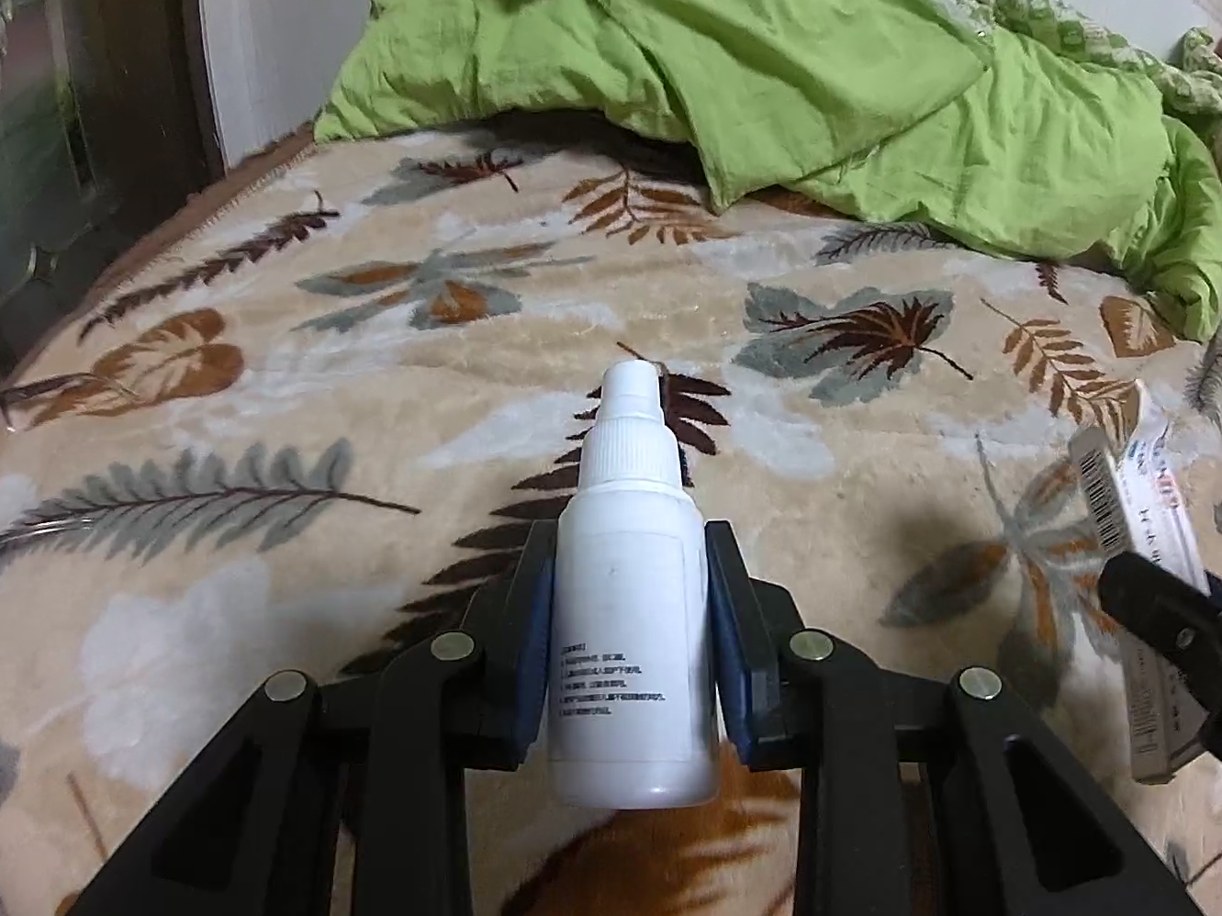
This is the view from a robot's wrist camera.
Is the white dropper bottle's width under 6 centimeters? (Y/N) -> Y.
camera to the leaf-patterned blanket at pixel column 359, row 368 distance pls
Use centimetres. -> 25.4 centimeters.
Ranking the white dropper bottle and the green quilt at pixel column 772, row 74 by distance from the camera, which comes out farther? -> The green quilt.
